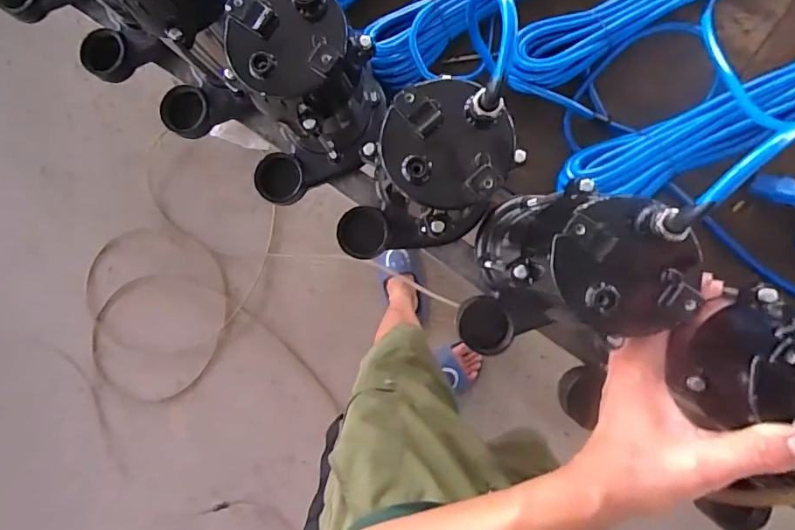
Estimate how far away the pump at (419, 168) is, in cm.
40.7
